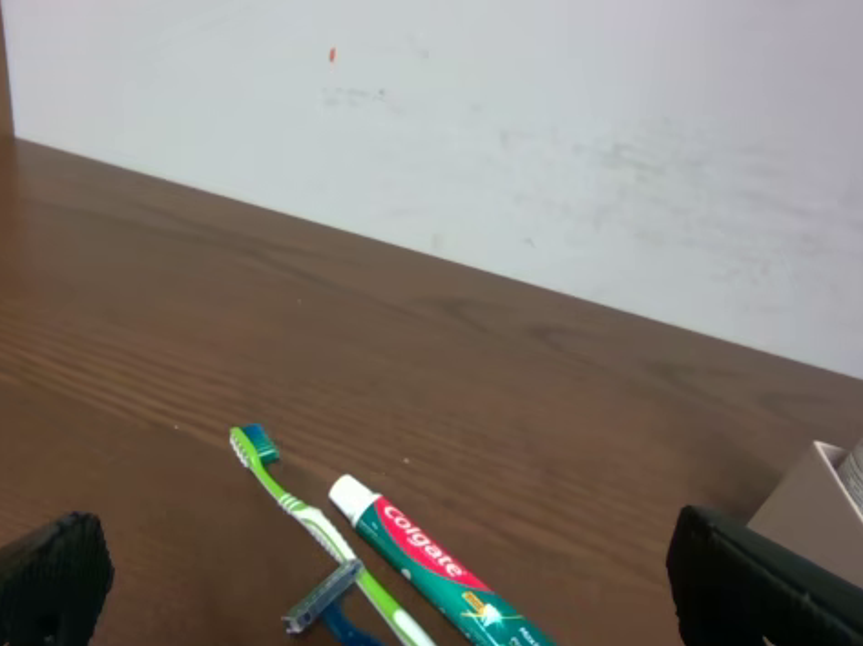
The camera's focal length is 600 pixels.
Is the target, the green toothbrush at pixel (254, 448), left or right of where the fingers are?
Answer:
left
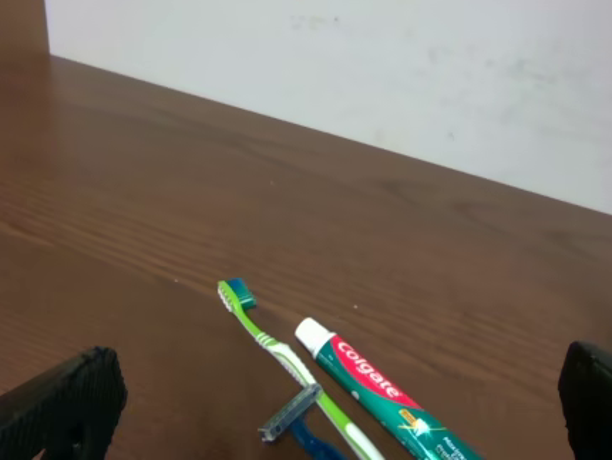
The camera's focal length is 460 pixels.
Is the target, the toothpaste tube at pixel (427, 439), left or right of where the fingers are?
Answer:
right
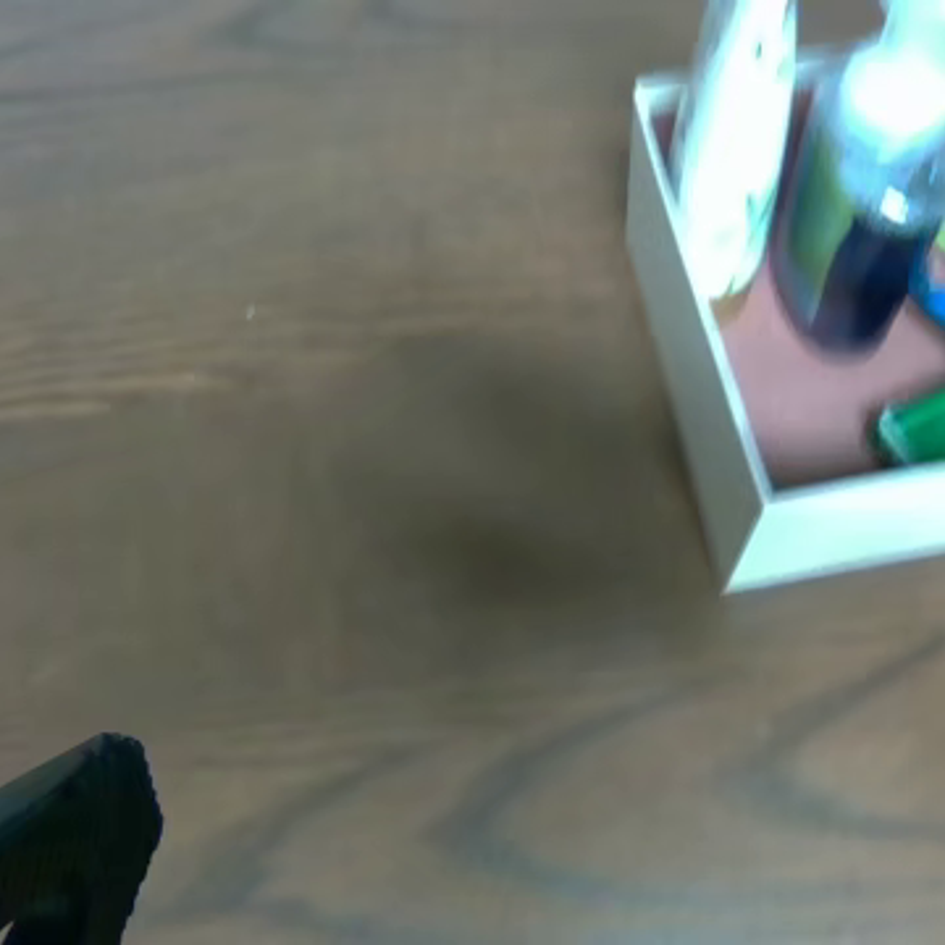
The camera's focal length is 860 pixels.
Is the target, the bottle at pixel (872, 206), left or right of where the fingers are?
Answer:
right
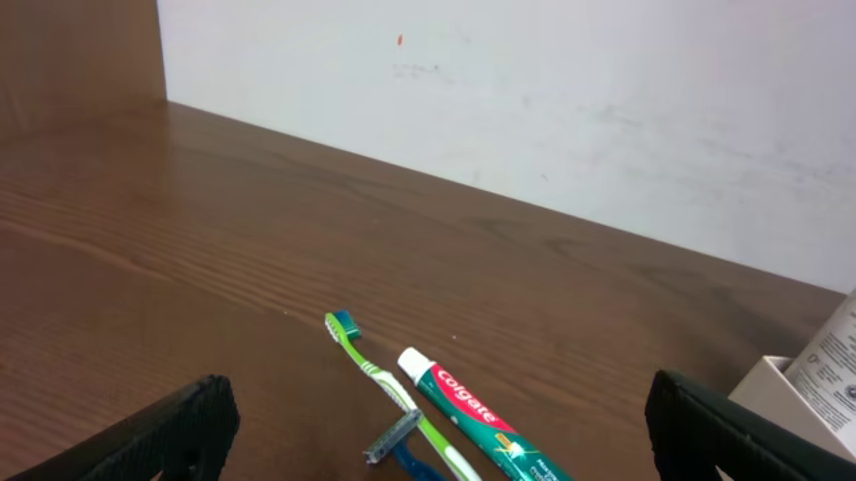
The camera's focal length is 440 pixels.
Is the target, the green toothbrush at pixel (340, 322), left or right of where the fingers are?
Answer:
left
